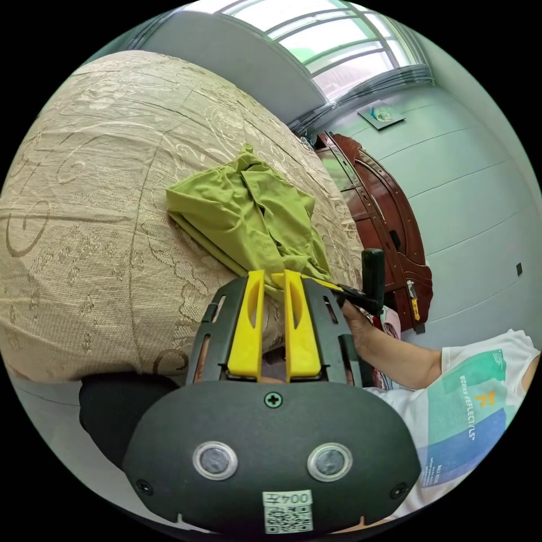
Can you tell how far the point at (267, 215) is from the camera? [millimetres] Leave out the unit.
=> 470
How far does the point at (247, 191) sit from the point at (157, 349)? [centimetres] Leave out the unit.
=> 44.9
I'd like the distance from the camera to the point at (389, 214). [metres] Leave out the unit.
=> 1.515
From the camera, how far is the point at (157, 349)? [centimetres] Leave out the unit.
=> 17.4
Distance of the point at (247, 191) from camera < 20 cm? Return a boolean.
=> false
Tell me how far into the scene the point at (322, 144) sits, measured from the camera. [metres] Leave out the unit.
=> 2.035
